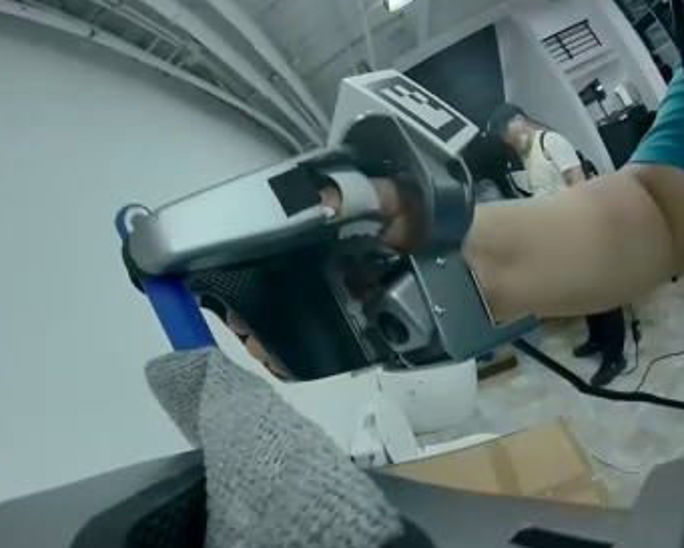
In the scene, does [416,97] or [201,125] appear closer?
[416,97]

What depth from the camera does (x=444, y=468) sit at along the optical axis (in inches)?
34.92

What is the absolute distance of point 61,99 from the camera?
1.901 ft

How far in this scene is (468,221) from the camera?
138 millimetres

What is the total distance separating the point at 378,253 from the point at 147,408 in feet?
1.935

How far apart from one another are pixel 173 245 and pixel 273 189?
4.4 centimetres

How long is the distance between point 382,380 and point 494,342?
203.2cm

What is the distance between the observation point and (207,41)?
1125 mm

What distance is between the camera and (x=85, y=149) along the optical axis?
0.610 m

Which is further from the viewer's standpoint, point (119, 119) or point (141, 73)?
point (141, 73)

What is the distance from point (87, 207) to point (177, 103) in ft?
3.348

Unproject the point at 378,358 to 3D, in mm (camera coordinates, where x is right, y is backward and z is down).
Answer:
(20, -162, 44)

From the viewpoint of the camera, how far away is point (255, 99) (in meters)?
2.010

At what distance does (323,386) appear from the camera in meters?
1.294

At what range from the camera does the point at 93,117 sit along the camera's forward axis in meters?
0.683

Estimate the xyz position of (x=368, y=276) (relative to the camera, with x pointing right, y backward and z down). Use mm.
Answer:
(14, -166, 1)

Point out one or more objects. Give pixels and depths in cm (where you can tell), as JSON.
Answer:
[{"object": "cloth", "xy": [269, 474]}, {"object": "blue handle", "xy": [183, 312], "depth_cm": 10.5}]

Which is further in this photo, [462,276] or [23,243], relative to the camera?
[23,243]
